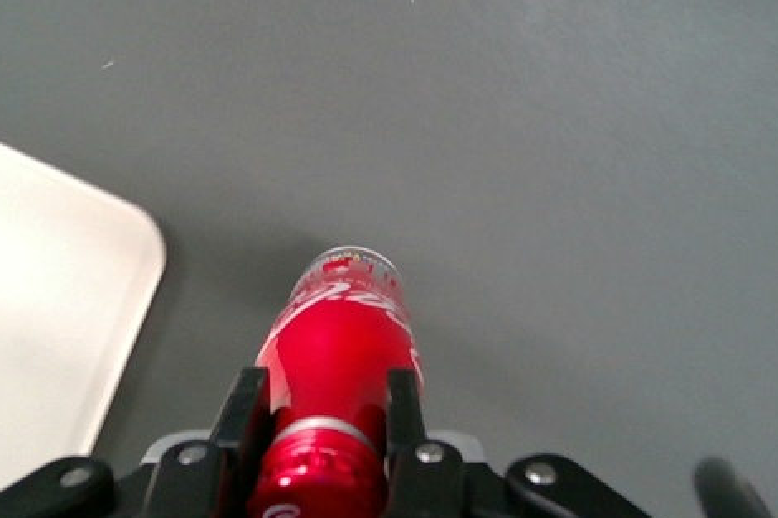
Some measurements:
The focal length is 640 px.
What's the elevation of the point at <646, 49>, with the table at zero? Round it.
0 centimetres
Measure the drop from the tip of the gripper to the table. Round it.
24 centimetres
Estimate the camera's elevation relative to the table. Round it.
39 centimetres
